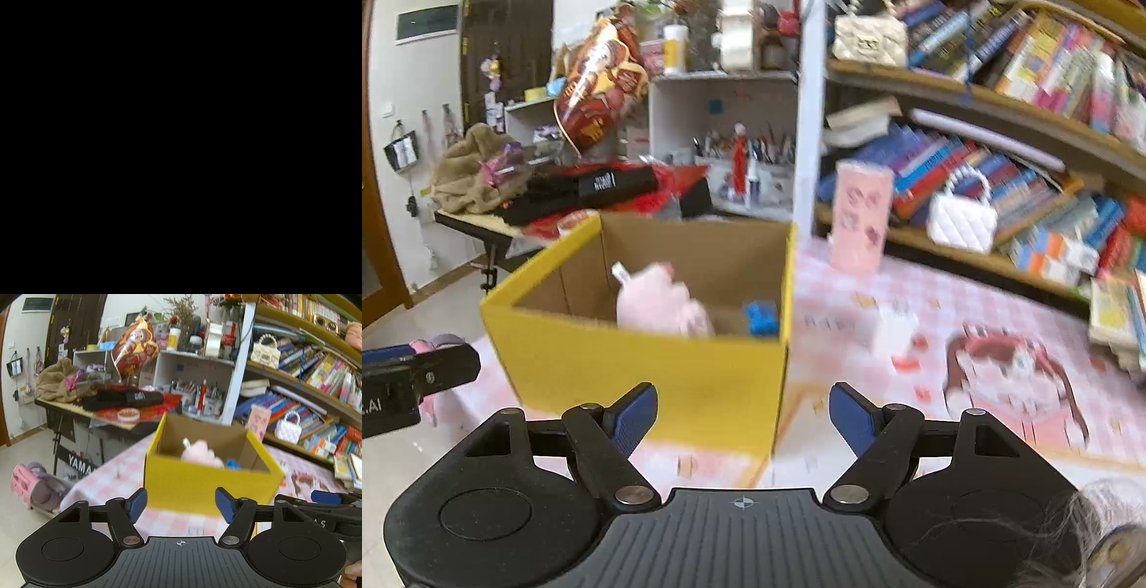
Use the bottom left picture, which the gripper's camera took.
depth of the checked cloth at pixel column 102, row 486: 13 inches
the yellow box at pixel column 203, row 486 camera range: 10 inches
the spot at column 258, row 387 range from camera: 26 inches
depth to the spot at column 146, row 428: 23 inches
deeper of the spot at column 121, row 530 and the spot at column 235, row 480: the spot at column 235, row 480
